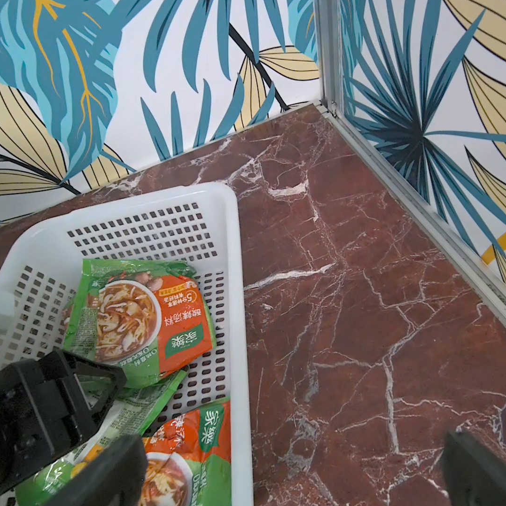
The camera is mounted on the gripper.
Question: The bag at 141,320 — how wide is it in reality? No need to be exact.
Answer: 16 centimeters

